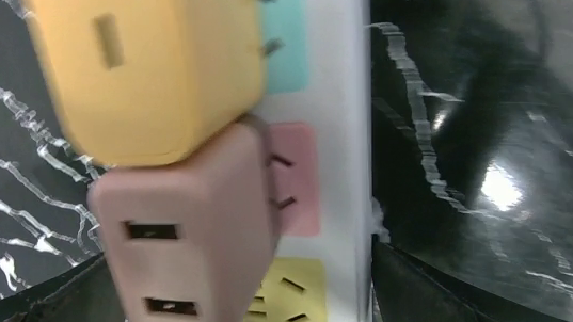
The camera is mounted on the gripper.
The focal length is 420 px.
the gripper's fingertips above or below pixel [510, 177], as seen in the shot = below
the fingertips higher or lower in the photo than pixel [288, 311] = higher
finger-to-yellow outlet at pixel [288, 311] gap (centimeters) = 2.7
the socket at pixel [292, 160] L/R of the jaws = right
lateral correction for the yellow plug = left
